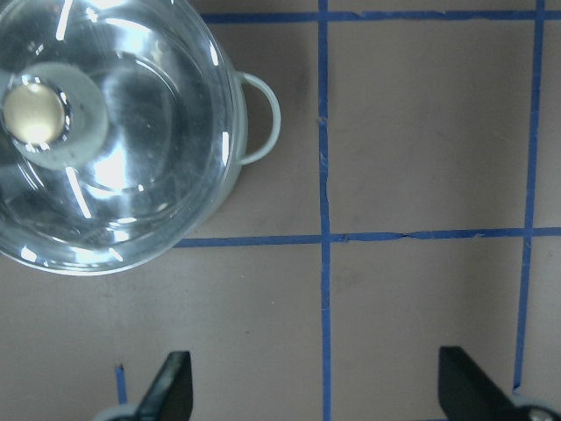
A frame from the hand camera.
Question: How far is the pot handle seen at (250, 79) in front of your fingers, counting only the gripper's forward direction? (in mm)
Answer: around 170 millimetres

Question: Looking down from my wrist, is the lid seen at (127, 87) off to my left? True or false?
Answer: true

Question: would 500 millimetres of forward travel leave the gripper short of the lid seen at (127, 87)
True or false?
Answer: false

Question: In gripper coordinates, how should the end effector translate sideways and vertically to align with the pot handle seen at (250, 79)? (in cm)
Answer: left 3.8 centimetres; up 14.6 centimetres

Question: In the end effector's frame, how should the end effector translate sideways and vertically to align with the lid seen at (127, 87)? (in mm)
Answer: left 158 millimetres; up 153 millimetres

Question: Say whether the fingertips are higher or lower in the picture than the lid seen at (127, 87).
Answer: lower

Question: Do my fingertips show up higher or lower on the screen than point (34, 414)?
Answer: higher

